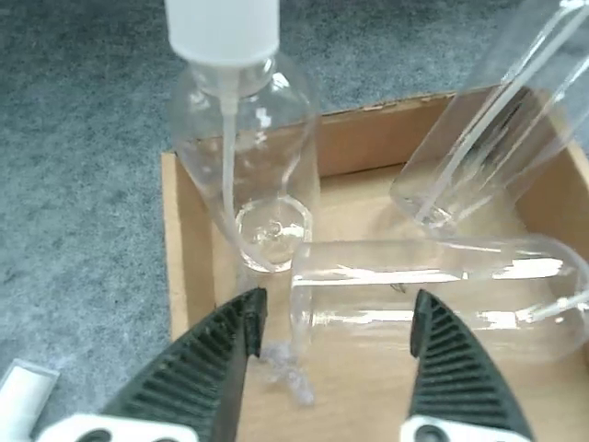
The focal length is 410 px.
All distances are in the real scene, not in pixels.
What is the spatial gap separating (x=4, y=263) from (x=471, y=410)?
198mm

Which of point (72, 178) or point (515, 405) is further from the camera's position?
point (72, 178)

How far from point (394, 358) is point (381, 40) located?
17.0 centimetres

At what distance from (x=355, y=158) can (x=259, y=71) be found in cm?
10.5

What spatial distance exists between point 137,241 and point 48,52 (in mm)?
135

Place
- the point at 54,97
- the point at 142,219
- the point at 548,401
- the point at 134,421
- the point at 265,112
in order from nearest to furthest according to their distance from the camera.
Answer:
1. the point at 134,421
2. the point at 265,112
3. the point at 548,401
4. the point at 142,219
5. the point at 54,97

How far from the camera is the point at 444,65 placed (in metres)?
0.224

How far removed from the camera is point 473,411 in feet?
0.261

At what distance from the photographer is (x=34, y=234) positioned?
0.192m

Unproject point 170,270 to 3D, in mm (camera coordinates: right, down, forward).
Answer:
(-45, 16, 140)

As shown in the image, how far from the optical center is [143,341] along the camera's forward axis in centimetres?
17.1

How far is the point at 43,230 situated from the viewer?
192 millimetres

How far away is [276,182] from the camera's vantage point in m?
0.119

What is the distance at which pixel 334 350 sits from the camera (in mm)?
166

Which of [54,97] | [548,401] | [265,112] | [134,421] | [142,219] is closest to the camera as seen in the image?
[134,421]

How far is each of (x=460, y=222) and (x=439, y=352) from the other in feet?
0.325

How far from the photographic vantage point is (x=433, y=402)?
8.2 cm

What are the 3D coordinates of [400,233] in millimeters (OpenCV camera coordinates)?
(42, 5, 185)

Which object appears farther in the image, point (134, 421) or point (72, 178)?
point (72, 178)

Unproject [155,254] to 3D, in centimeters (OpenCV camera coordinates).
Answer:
(-6.7, 1.5, 18.6)

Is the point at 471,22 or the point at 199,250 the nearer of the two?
the point at 199,250

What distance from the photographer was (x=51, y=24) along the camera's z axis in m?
0.245

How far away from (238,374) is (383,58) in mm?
188
